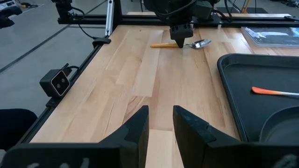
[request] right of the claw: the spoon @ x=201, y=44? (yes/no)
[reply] yes
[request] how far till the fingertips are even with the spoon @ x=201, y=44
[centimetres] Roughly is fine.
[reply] About 40 centimetres, forward only.
